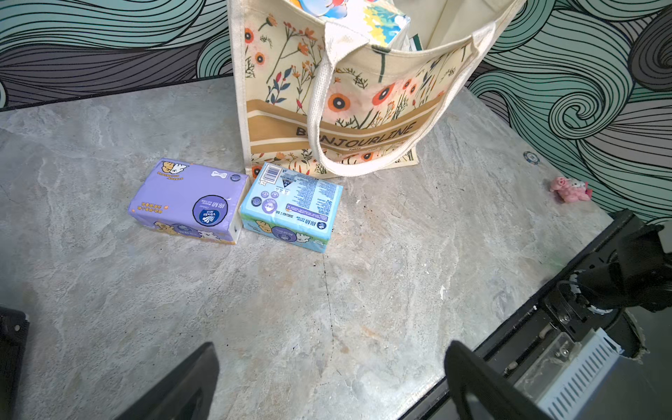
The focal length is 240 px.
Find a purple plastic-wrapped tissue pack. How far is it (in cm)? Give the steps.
Pixel: (187, 200)
Edge pixels: (138, 190), (238, 210)
Size in the image = √((238 − 138)² + (210 − 190)²) = 102 px
Real size ≈ 14.1 cm
Depth = focal length × real size / size in the image = 240 × 14.1 / 102 = 33.2 cm
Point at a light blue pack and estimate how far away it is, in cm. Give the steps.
Pixel: (290, 203)
Edge pixels: (248, 193), (334, 220)
Size in the image = √((334 − 248)² + (220 − 193)²) = 90 px
Real size ≈ 13.5 cm
Depth = focal length × real size / size in the image = 240 × 13.5 / 90 = 36.0 cm
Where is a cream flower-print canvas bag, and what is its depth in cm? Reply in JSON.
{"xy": [341, 101], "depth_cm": 29.0}
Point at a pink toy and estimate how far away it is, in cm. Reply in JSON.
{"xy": [572, 190], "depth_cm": 51.8}
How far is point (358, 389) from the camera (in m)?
0.307
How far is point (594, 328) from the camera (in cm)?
39.3
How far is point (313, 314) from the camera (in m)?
0.342
